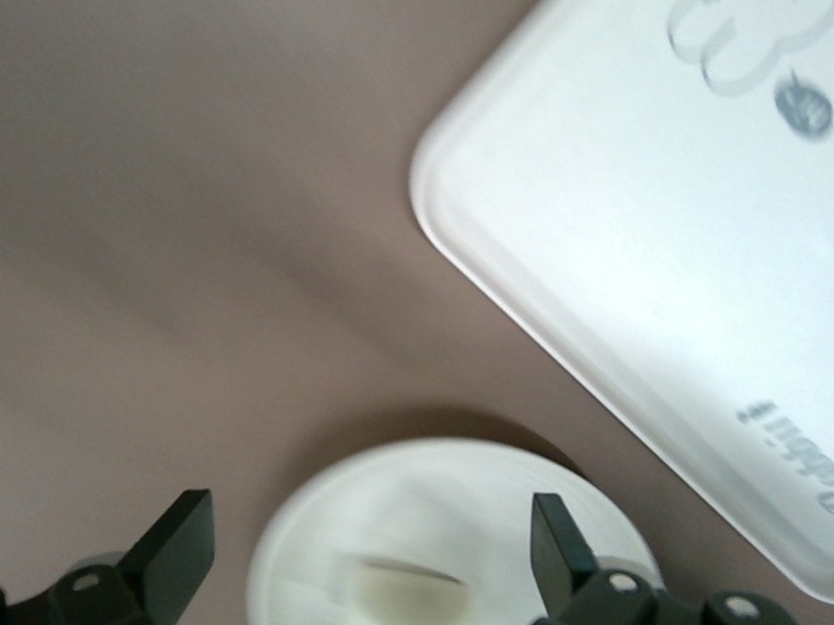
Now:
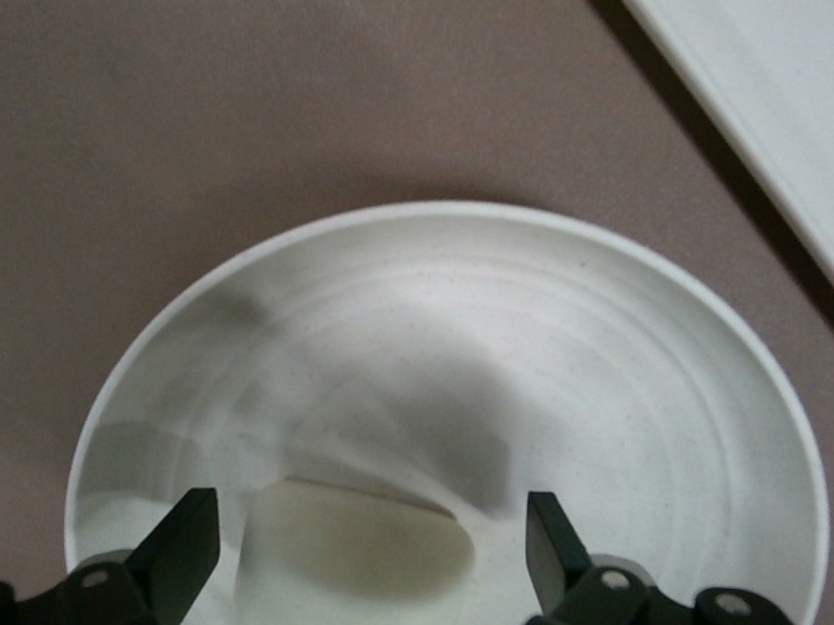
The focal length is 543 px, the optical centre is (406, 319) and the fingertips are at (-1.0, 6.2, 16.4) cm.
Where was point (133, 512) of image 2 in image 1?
[289, 590]
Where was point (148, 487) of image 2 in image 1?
[294, 577]
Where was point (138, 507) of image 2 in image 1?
[291, 586]
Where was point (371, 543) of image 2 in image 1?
[413, 600]
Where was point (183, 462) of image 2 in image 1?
[309, 562]
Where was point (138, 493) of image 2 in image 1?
[291, 579]
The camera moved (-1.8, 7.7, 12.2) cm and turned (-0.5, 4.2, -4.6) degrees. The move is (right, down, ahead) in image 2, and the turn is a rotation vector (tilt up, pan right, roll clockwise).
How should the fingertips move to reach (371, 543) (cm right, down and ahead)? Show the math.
In image 1: (413, 600)
Lens distortion: small
With the camera's turn undone = (413, 600) rotated by (0.5, -4.2, 4.6) degrees = (351, 593)
Parallax in y = 593 - 543 = 50 px
Pixels from centre = 593 - 319 = 274 px
Depth = (focal length * move down - pixels from centre * move ahead) / parallax = (543 * 7.7 - 274 * 12.2) / 50 = (4181.1 - 3342.8) / 50 = 838.3 / 50 = 16.8 cm
Right of the camera = (x - centre x) * depth / focal length = (371 - 406) * 16.8 / 543 = -1.1 cm
Down from the camera = (y - centre y) * depth / focal length = (543 - 319) * 16.8 / 543 = 6.9 cm
From the fingertips = (right, down, depth) - fingertips = (-1.1, 6.9, 16.8) - (-1.0, 6.2, 16.4) = (-0.1, 0.7, 0.4) cm
Is that point where the fingertips would close? yes
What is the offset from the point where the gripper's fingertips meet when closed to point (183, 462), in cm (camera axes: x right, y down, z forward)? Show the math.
In image 1: (309, 562)
Lens distortion: small
With the camera's turn undone = (309, 562) rotated by (0.5, -4.2, 4.6) degrees = (248, 550)
Parallax in y = 550 - 462 = 88 px
Pixels from centre = 550 - 319 = 231 px
Depth = (focal length * move down - pixels from centre * move ahead) / parallax = (543 * 7.7 - 231 * 12.2) / 88 = (4181.1 - 2818.2) / 88 = 1362.9 / 88 = 15.5 cm
Right of the camera = (x - centre x) * depth / focal length = (183 - 406) * 15.5 / 543 = -6.4 cm
Down from the camera = (y - centre y) * depth / focal length = (462 - 319) * 15.5 / 543 = 4.1 cm
From the fingertips = (right, down, depth) - fingertips = (-6.4, 4.1, 15.5) - (-1.0, 6.2, 16.4) = (-5.4, -2.1, -0.9) cm
Is that point where the fingertips would close? no
